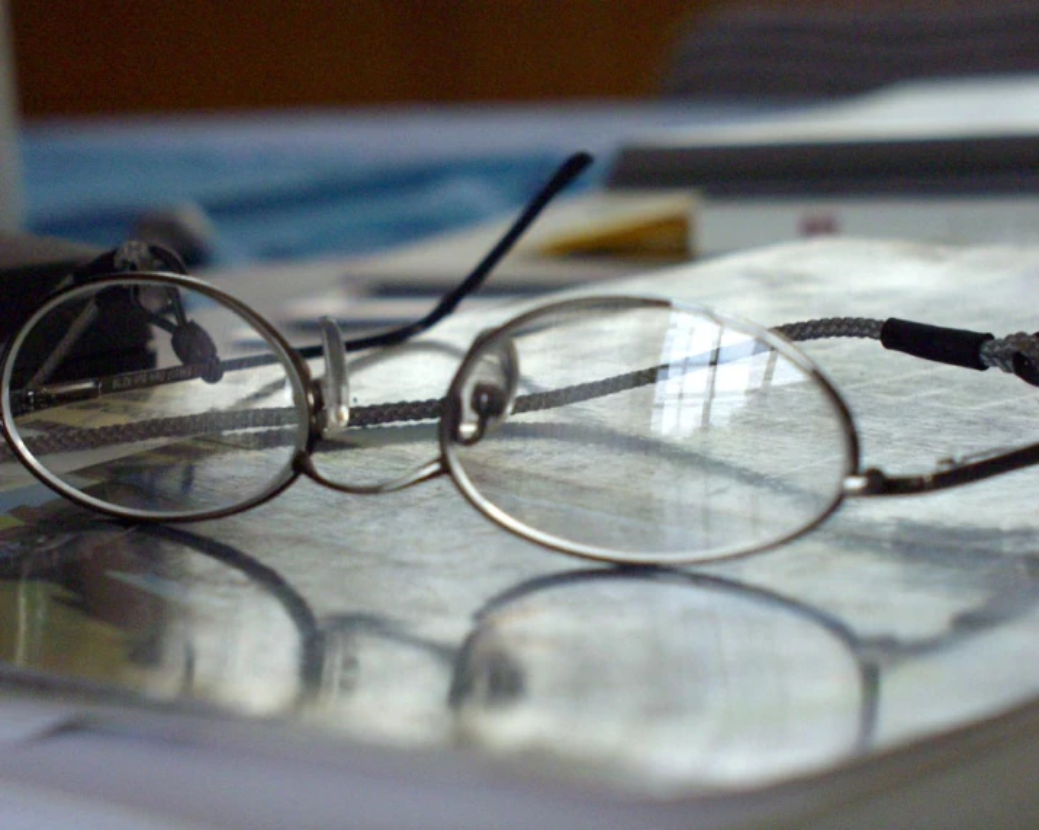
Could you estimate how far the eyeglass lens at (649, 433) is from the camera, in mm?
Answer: Maybe 222 mm.
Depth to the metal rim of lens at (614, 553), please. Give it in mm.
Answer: Estimated at 203 mm.
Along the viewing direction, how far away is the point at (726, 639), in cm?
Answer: The depth is 18.4 cm.
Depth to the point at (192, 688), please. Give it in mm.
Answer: I'd say 179 mm.
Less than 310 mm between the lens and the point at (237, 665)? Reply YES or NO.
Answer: YES
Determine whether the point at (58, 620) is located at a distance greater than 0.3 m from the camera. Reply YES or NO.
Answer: NO
